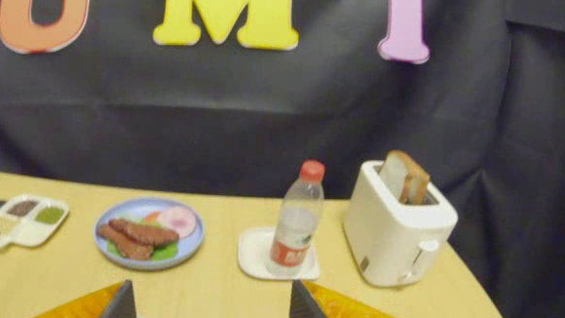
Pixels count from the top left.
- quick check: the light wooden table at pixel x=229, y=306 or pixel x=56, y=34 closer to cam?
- the light wooden table at pixel x=229, y=306
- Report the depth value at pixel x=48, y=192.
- 57.7 centimeters
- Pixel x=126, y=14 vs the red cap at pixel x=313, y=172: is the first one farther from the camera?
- yep
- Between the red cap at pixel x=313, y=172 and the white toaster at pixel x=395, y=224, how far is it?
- 16.0 centimeters
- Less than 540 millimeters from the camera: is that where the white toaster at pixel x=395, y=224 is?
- yep
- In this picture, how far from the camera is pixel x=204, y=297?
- 42.7 centimeters
